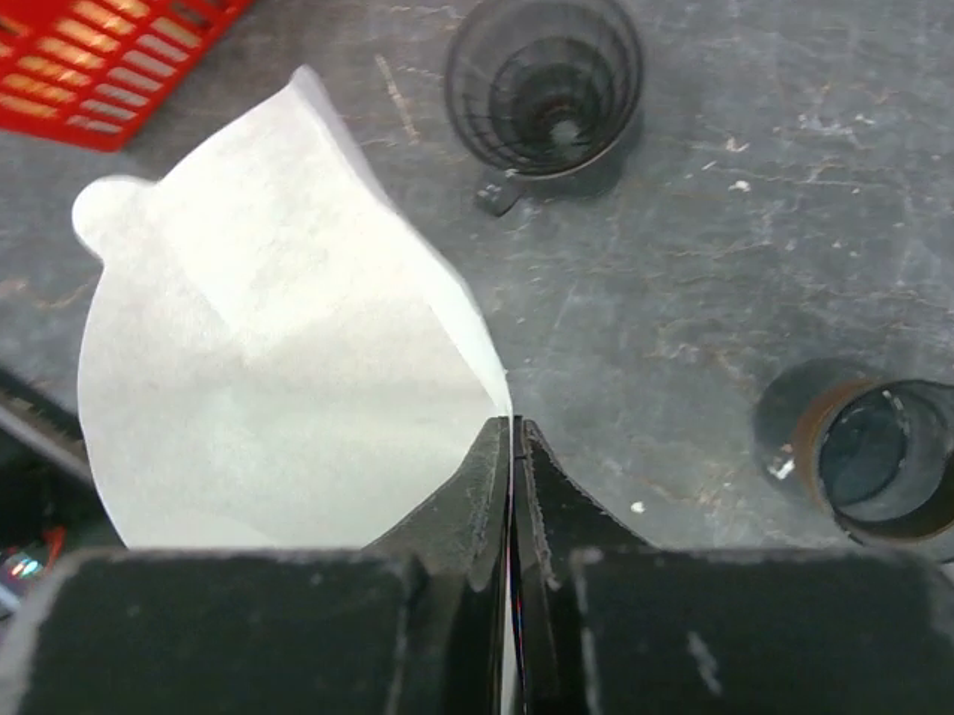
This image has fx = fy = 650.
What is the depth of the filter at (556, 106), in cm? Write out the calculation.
Real size ≈ 10.0 cm
Endpoints: (446, 106), (637, 106)
Size in the image = 637 − 446 = 191 px
Distance from the camera = focal length × real size ÷ size in the image = 650 × 10.0 ÷ 191 = 34.0 cm
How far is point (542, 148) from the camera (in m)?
0.40
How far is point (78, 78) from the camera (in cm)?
39.8
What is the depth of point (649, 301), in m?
0.40
